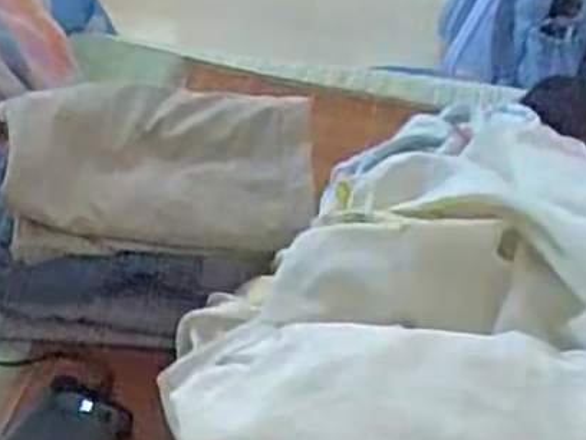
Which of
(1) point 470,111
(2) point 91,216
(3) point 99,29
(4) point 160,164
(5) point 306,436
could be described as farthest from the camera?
(3) point 99,29

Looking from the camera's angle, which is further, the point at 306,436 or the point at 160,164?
the point at 160,164

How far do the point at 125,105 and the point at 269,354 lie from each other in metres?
0.41

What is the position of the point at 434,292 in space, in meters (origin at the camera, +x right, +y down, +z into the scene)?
(0.086, 0.044, 0.605)

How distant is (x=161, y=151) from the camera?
810mm

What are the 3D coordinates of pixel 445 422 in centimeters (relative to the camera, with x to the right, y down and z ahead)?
(6.4, 8.6, 42.4)

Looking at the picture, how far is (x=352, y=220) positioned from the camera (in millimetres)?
619

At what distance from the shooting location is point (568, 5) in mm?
1927

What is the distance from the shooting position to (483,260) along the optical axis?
23.07 inches

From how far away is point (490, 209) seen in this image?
0.58 meters

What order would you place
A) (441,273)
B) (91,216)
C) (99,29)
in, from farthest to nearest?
(99,29), (91,216), (441,273)

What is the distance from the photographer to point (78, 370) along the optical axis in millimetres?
761

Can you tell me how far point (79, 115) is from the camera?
2.516 ft

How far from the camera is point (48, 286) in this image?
0.78m

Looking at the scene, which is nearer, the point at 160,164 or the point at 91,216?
the point at 91,216

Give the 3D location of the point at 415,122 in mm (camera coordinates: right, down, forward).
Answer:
(117, -95, 935)

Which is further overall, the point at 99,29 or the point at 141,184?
the point at 99,29

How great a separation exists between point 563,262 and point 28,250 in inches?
15.92

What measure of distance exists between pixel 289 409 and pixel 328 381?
0.03 m

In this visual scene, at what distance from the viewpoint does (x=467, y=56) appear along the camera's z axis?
6.680ft

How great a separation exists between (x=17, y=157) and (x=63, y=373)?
0.597ft

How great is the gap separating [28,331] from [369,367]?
1.411 feet
